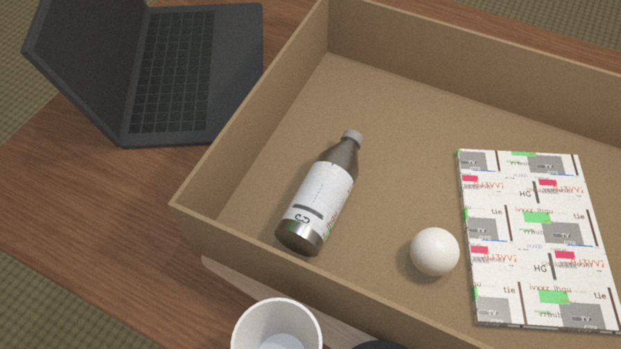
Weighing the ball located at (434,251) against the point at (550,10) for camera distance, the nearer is the ball located at (434,251).
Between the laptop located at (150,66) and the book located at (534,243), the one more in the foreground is the book.
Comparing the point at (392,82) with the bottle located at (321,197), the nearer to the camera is the bottle located at (321,197).
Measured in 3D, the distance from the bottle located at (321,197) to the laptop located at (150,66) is 386 millimetres.
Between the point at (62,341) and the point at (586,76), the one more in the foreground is the point at (586,76).
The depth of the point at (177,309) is 557 millimetres.
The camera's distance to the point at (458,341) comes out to 427 millimetres.
